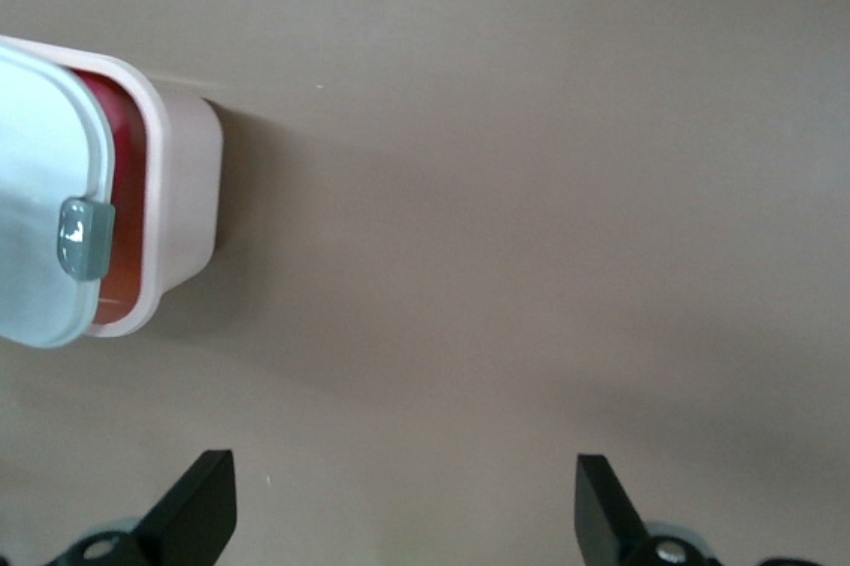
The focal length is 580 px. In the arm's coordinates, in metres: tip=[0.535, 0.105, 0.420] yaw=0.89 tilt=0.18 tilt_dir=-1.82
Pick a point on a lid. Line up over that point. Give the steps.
Lid: at (38, 132)
Where the gripper would land: (504, 237)
Offset right in the picture ~ -0.330 m
Offset up in the picture ~ 0.104 m
Picture right, in the arm's axes = (cos(yaw), sin(yaw)) = (cos(0.89), sin(0.89)) = (0.629, 0.777)
Picture up, in the arm's axes = (-sin(yaw), cos(yaw)) = (-0.777, 0.629)
Move = offset right * picture right + offset up * picture up = -0.330 * (0.629, 0.777) + 0.104 * (-0.777, 0.629) = (-0.288, -0.191) m
New position = tip + move = (0.535, 0.105) + (-0.288, -0.191) = (0.247, -0.086) m
Length of the move = sqrt((-0.288)**2 + (-0.191)**2) = 0.346 m
Lined up to begin with (within 0.02 m)? 0.346 >= 0.02, so no
